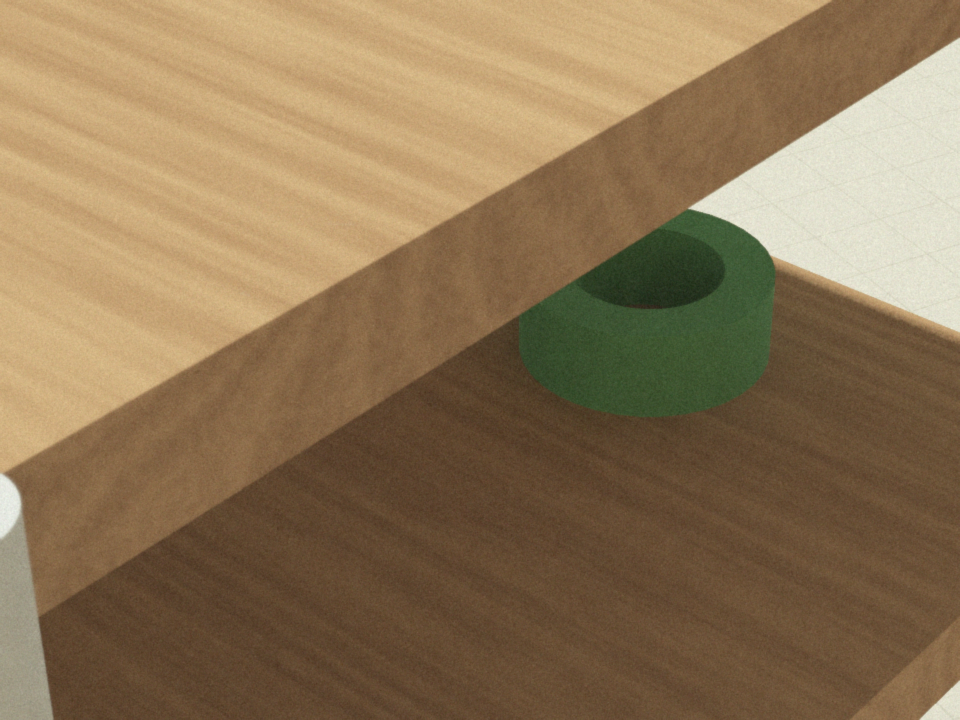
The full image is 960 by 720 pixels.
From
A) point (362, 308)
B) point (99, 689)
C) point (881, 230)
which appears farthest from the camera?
point (881, 230)

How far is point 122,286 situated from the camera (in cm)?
22.4

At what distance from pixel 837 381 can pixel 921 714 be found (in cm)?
8.3

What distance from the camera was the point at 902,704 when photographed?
38.8cm

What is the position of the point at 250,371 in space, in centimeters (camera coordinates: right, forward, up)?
(-2.3, 21.9, -0.1)

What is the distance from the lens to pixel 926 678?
393 millimetres

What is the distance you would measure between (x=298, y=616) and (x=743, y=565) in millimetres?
81

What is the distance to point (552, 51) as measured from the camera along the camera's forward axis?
0.879 ft

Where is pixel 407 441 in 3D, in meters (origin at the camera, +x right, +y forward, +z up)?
(-0.014, 0.439, -0.016)

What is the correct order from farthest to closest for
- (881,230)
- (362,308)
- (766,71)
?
(881,230)
(766,71)
(362,308)

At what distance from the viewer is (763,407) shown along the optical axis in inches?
17.64

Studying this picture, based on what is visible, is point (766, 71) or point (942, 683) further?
point (942, 683)

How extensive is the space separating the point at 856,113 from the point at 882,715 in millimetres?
539

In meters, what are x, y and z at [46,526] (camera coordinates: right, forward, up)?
(-0.040, 0.205, -0.015)

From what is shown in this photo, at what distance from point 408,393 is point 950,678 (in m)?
0.122

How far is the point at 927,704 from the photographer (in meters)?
0.398

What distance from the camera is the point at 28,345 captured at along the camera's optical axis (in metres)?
0.215

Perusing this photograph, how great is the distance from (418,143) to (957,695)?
0.400m

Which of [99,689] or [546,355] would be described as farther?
[546,355]

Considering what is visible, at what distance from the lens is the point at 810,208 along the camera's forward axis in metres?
0.828

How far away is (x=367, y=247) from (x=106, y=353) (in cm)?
3.1

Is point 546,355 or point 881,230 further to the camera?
point 881,230

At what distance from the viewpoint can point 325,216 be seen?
0.235m
